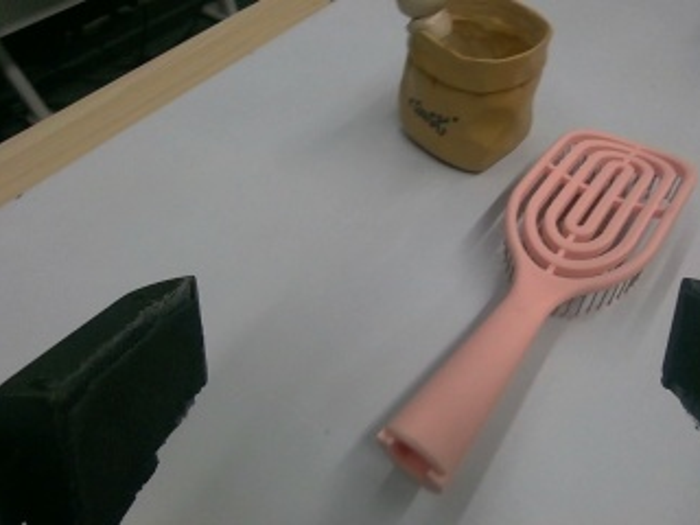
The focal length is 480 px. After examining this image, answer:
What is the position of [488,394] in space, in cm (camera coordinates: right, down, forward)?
(5.4, 5.2, 18.2)

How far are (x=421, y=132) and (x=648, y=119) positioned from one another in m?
0.165

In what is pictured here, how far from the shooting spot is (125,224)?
0.292m

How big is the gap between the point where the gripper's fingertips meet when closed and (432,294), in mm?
135

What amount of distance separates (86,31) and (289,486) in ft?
6.942

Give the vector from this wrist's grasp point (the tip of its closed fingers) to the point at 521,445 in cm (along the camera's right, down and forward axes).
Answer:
(5.4, 7.1, 8.4)

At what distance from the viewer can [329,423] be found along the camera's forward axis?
0.692ft

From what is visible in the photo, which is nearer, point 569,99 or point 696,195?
point 696,195

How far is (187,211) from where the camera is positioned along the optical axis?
0.966ft

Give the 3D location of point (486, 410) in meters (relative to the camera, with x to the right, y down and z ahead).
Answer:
(0.053, 0.057, 0.180)

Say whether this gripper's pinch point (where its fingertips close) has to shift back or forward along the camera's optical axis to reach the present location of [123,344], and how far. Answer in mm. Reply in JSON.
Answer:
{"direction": "back", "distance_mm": 44}

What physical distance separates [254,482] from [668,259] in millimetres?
236

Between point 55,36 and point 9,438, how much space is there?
2.088m

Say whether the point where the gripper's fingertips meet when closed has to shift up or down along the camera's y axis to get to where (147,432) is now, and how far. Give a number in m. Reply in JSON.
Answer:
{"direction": "down", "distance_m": 0.018}

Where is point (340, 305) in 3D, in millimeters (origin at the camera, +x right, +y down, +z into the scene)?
(-5, 22, 246)

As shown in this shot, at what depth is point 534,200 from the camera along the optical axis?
0.231 m

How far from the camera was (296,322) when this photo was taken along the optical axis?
24.2 centimetres

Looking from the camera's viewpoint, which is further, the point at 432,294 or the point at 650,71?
the point at 650,71

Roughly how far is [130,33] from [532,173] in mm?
1976

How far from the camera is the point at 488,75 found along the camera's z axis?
0.236 meters

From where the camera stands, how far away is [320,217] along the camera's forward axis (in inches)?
11.12

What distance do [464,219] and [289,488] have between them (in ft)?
0.547

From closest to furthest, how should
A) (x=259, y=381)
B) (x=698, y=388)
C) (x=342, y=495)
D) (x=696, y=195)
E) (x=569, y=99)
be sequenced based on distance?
(x=698, y=388) → (x=342, y=495) → (x=259, y=381) → (x=696, y=195) → (x=569, y=99)

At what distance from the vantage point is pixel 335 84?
360mm

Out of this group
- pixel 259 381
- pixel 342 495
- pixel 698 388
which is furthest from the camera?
pixel 259 381

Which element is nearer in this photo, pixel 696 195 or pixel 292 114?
pixel 696 195

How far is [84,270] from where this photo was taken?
274 mm
